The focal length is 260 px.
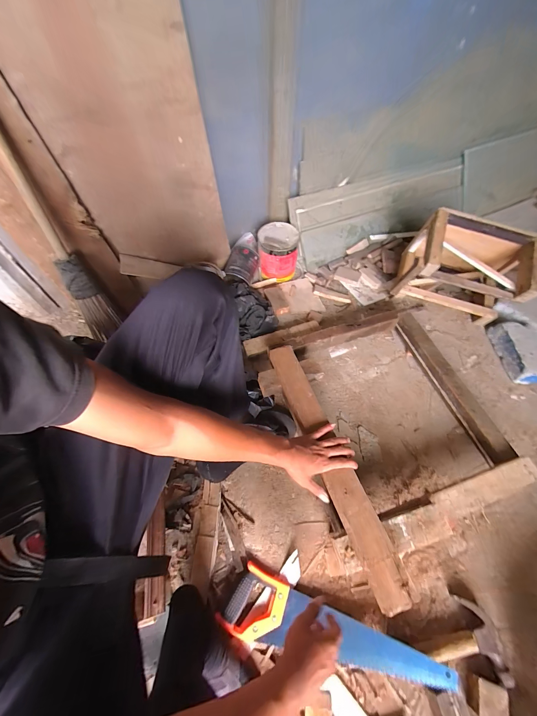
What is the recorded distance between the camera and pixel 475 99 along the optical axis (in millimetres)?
1087

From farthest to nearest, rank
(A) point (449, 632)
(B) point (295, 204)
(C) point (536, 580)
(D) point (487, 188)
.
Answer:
(D) point (487, 188) > (B) point (295, 204) > (C) point (536, 580) > (A) point (449, 632)

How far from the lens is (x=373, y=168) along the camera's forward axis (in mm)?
1068

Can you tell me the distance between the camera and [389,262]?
107.0cm

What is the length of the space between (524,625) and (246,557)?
0.58 meters

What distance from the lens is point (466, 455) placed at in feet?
2.26

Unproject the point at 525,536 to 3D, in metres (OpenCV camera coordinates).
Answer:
(0.603, 0.419, 0.613)

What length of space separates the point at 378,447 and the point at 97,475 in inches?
25.36

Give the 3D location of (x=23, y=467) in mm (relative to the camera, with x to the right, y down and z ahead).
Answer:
(-295, 132, 315)

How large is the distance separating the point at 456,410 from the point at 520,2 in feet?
4.66

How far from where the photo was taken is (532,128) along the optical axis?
1255mm

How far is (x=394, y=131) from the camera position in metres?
1.04

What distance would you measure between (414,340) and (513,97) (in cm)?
127.4

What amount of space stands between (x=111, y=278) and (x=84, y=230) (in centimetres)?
13.8

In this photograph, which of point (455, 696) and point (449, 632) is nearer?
point (455, 696)

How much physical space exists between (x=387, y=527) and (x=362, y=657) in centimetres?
23.9

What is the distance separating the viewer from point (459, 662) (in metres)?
0.50

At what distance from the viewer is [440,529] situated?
519 millimetres

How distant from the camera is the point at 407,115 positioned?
102.9 cm

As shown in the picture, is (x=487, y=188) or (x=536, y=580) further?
(x=487, y=188)

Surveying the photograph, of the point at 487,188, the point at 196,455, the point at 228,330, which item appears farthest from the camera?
the point at 487,188

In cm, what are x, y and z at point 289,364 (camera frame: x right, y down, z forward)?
(5.3, 1.8, 67.9)

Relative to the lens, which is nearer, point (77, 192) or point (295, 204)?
point (77, 192)
